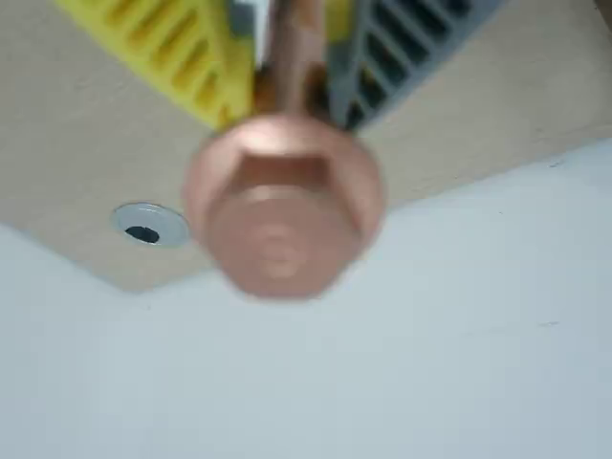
Let me check the distance from the spot at (470, 329) to the spot at (532, 290). (Unit: centimeters) Digits only. 5
The spot at (593, 283) or the spot at (372, 342), farther from camera? spot at (372, 342)
Find the depth of the spot at (470, 329). (Unit: centimeters) Digits only. 31
From where this photo was taken, how far away is the spot at (374, 333)? (Unit: centimeters) Digits only. 34
camera to the spot at (405, 291) distance pls
(Unit: centimeters) Digits only. 34
Find the real distance, not the image one, between the spot at (593, 283) and the spot at (372, 342). (Unit: centimeters) Digits only. 16
depth of the spot at (532, 290)
(Unit: centimeters) Digits only. 30
How far off is the spot at (467, 316) from whoever took this picture? (Unit: centimeters) Digits only. 31
